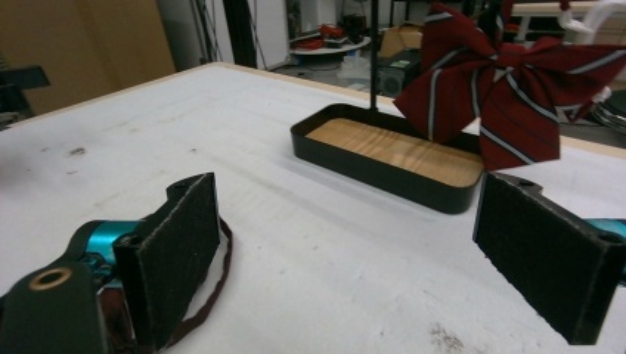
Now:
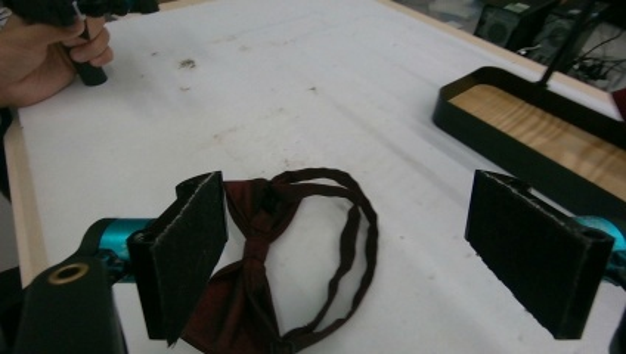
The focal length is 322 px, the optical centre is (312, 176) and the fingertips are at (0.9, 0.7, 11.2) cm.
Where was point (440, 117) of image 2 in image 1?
[298, 149]
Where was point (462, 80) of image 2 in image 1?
[312, 118]
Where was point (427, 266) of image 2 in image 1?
[279, 264]
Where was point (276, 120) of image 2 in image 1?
[156, 180]
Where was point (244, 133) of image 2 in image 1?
[125, 197]
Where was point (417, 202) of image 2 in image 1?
[274, 218]
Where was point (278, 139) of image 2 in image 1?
[156, 195]
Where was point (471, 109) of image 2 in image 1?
[323, 138]
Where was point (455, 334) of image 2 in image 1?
[298, 311]
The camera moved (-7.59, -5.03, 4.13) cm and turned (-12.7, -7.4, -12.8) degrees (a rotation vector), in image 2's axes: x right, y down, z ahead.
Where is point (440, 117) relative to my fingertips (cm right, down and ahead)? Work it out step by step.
Match in image 1: (298, 149)
Lens distortion: small
Without the rotation = (298, 149) rotated by (12.7, 7.4, 12.8) degrees = (355, 77)
Shift in x = 355 − 440 = -85 px
Pixels from centre = 355 − 312 = 43 px
Depth = (focal length × move right − pixels from centre × move ahead) / shift = (322 × (-7.59) − 43 × 4.13) / (-85) = (-2443.98 − 177.59) / (-85) = -2621.57 / (-85) = 30.8 cm
Right of the camera = (x − centre x) × depth / focal length = (440 − 312) × 30.8 / 322 = 12.2 cm
Down from the camera = (y − centre y) × depth / focal length = (117 − 176) × 30.8 / 322 = -5.6 cm
Offset = (right, down, depth) − fingertips = (12.2, -5.6, 30.8) − (0.9, 0.7, 11.2) = (11.3, -6.3, 19.6) cm
Would closing now pinch that exact spot? no
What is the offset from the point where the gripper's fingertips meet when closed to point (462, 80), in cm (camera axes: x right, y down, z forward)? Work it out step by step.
Match in image 1: (312, 118)
Lens distortion: small
Without the rotation = (312, 118) rotated by (12.7, 7.4, 12.8) degrees = (377, 46)
Shift in x = 377 − 462 = -85 px
Pixels from centre = 377 − 312 = 65 px
Depth = (focal length × move right − pixels from centre × move ahead) / shift = (322 × (-7.59) − 65 × 4.13) / (-85) = (-2443.98 − 268.45) / (-85) = -2712.43 / (-85) = 31.9 cm
Right of the camera ≈ 15.0 cm
Down from the camera ≈ -9.6 cm
Offset = (right, down, depth) − fingertips = (15.0, -9.6, 31.9) − (0.9, 0.7, 11.2) = (14.1, -10.3, 20.7) cm
Would closing now pinch that exact spot? no
